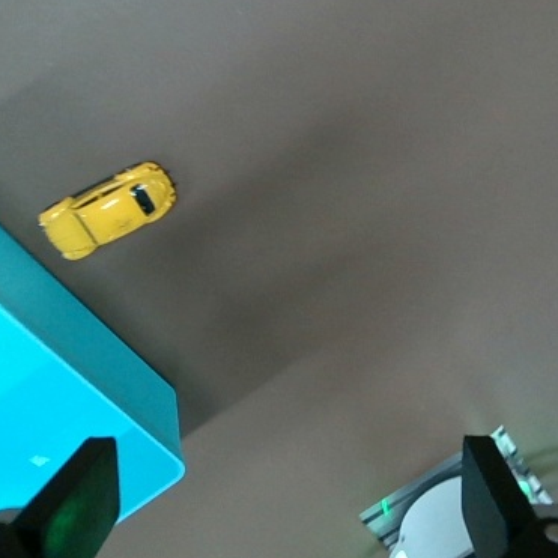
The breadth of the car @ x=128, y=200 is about 4.5cm.
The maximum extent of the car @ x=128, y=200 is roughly 10.6cm.
